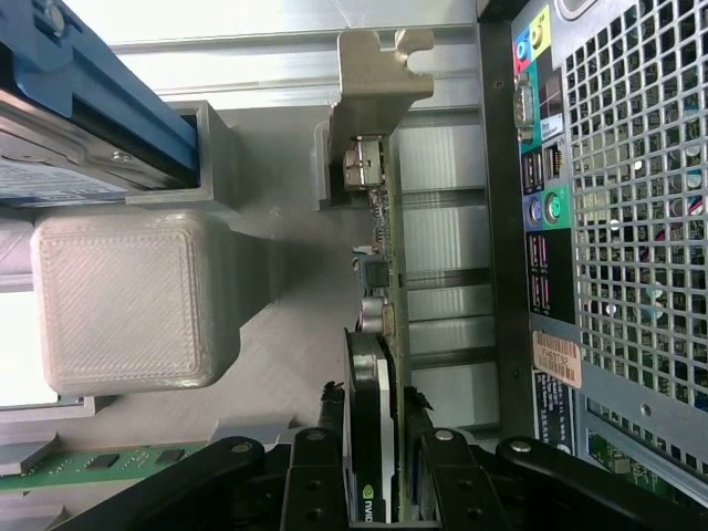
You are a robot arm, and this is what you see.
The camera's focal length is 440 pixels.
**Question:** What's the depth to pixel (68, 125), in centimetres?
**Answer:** The camera is 9.2 cm from pixel (68, 125).

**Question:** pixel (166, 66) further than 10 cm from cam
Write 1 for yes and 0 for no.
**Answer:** 1

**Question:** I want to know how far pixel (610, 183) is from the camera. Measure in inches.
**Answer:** 5.5 in or so.

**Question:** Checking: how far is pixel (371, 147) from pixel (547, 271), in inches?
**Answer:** About 4.0 in, straight-line.

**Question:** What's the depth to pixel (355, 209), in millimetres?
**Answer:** Roughly 207 mm from the viewpoint.

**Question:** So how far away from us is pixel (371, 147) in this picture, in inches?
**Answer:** The camera is 5.0 in from pixel (371, 147).

